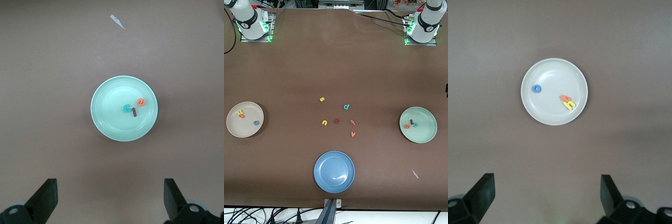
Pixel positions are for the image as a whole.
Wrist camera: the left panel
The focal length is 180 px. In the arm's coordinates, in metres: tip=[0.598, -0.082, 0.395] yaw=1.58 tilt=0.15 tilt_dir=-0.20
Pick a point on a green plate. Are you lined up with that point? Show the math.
Green plate: at (112, 117)
Where the gripper would land: (123, 103)
Error right in the picture ≈ -0.034 m
Error up in the picture ≈ -0.043 m
Picture right, in the arm's axes = (cos(yaw), sin(yaw)) = (cos(1.58), sin(1.58)) = (-0.009, 1.000)
Picture up, in the arm's axes = (-sin(yaw), cos(yaw)) = (-1.000, -0.009)
Move = error right × picture right + error up × picture up = -0.034 × (-0.009, 1.000) + (-0.043) × (-1.000, -0.009) = (0.043, -0.034) m
Goal = tip + move = (0.598, -0.082) + (0.043, -0.034) = (0.641, -0.116) m
Distance to move = √(0.043² + (-0.034)²) = 0.055 m
Lined up (within 0.02 m)? 0.055 ≥ 0.02, so no
